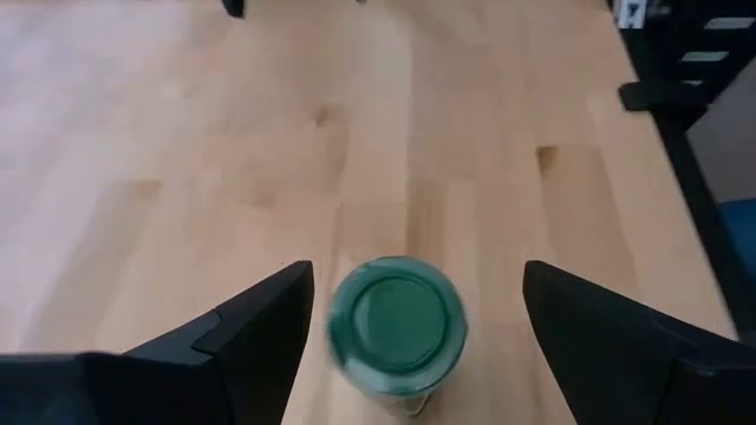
(1) Distance and direction, both horizontal and vertical, from the gripper's aim to the green-lidded spice jar at column 396, row 321?
Solution: 0.005 m to the left and 0.017 m down should do it.
(2) Tell me how much farther the gripper must advance to line up with the green-lidded spice jar at column 396, row 321.
Solution: About 0.005 m along the axis.
